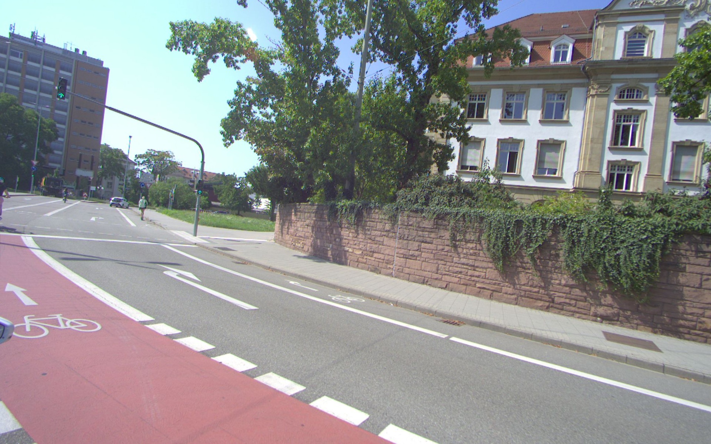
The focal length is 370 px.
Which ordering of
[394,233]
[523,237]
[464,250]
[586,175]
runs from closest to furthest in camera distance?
1. [523,237]
2. [464,250]
3. [394,233]
4. [586,175]

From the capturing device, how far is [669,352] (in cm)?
693

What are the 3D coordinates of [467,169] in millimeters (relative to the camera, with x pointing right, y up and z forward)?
(11302, 6150, 37339)

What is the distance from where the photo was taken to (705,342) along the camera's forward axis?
7.96 meters

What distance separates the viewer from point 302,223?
59.2 feet

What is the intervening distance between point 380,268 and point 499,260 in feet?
14.2

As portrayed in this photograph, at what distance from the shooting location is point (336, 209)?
50.1ft

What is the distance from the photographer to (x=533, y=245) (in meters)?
9.61

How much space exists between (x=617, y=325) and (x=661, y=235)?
223 centimetres

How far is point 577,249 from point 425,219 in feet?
14.5

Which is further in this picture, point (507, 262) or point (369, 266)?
point (369, 266)

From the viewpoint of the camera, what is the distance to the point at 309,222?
680 inches

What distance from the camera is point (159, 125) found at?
1865cm

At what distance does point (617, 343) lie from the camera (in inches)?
280

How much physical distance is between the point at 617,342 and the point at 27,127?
352 feet

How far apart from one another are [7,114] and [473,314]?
106 meters

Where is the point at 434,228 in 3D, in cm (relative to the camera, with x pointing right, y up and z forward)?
(246, 10, 1168)

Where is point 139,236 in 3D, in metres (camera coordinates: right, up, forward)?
(-9.83, -0.21, 16.53)

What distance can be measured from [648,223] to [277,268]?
10.0m

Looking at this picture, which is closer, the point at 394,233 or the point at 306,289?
the point at 306,289

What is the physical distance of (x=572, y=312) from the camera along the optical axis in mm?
9245

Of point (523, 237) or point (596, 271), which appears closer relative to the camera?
point (596, 271)

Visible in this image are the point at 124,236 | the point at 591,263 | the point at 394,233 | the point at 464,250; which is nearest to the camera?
the point at 591,263
